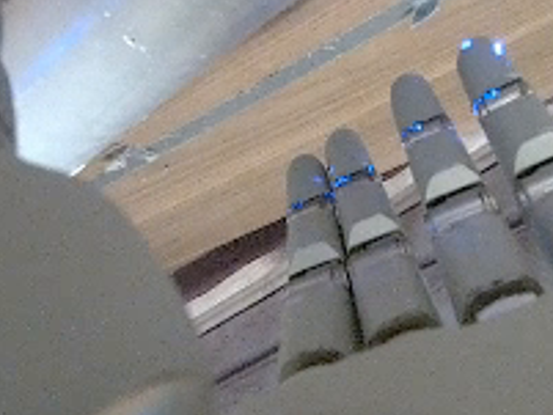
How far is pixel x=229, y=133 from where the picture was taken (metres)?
0.326 metres
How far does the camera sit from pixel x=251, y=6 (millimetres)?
139 millimetres
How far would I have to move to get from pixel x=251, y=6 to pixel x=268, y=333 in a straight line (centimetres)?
49.7 centimetres
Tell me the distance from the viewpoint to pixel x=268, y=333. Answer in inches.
24.1 inches
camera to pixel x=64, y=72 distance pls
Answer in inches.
6.4 inches
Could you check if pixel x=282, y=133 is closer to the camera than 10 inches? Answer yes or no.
No
